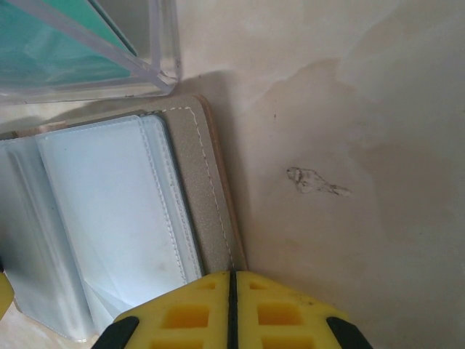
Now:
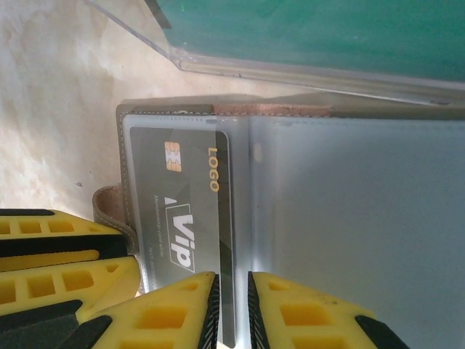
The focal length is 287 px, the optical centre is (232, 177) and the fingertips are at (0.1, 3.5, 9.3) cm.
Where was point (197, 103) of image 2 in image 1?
[10, 130]
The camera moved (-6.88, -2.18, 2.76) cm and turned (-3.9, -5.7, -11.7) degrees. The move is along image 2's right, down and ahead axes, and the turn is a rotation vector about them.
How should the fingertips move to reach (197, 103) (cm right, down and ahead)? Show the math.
Match in image 1: (10, 130)
Lens distortion: small
Without the rotation = (10, 130) rotated by (3.9, 5.7, 11.7) degrees = (64, 74)
Disparity in x = 64 - 197 = -133 px
Pixels from centre = 64 - 232 = -168 px
Depth = (focal length · move right - pixels from centre · move ahead) / disparity = (287 · (-6.88) - (-168) · 2.76) / (-133) = (-1974.56 - (-463.68)) / (-133) = -1510.88 / (-133) = 11.4 cm
Right of the camera = (x - centre x) · depth / focal length = (197 - 232) · 11.4 / 287 = -1.4 cm
Down from the camera = (y - centre y) · depth / focal length = (103 - 177) · 11.4 / 287 = -2.9 cm
Offset = (right, down, depth) - fingertips = (-1.4, -2.9, 11.4) - (0.1, 3.5, 9.3) = (-1.5, -6.4, 2.1) cm
Is that point where the fingertips would close? no
